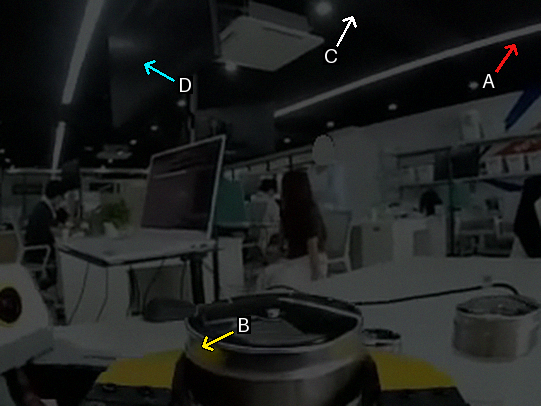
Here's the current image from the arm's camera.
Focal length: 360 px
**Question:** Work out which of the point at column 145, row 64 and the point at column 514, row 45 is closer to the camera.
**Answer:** The point at column 145, row 64

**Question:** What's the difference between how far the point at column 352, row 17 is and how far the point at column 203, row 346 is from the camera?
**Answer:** About 10.9 ft

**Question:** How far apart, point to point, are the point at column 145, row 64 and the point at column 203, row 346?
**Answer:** About 3.0 ft

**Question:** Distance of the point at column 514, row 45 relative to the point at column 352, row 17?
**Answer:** About 7.5 ft

